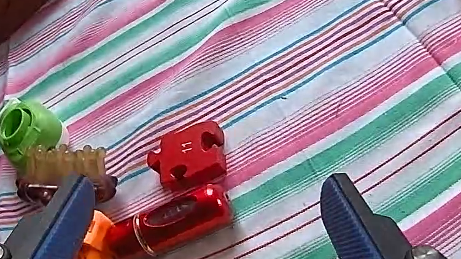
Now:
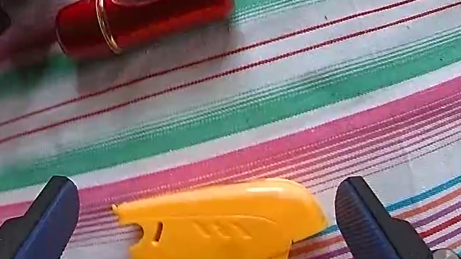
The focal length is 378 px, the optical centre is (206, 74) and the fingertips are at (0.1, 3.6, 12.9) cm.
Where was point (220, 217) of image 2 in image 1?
out of view
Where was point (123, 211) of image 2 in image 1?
out of view
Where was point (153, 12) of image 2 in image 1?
[174, 228]
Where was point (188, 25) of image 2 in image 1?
[201, 232]
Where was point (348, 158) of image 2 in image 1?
out of view
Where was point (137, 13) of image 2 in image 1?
[163, 230]
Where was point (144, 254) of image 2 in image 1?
out of view
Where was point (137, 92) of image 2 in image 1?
out of view
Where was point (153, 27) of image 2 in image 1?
[176, 237]
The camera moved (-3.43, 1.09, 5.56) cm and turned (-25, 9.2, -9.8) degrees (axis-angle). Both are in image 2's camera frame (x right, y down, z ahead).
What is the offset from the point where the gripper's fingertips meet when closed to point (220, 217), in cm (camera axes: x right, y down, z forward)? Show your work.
Same point in image 1: out of view, so can't triangulate
Depth by eye: about 11.3 cm
Right of the camera: about 0.5 cm
Down from the camera: about 4.5 cm
From the fingertips = (right, down, depth) - fingertips = (0.5, 4.5, 11.3) - (0.1, 3.6, 12.9) = (0.4, 0.9, -1.6) cm
Between the fingers? yes
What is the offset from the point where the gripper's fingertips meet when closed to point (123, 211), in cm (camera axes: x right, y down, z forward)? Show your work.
Same point in image 1: out of view, so can't triangulate
Depth by eye: about 12.3 cm
Right of the camera: about -2.9 cm
Down from the camera: about 4.8 cm
From the fingertips = (right, down, depth) - fingertips = (-2.9, 4.8, 12.3) - (0.1, 3.6, 12.9) = (-3.0, 1.2, -0.6) cm
Between the fingers? maybe
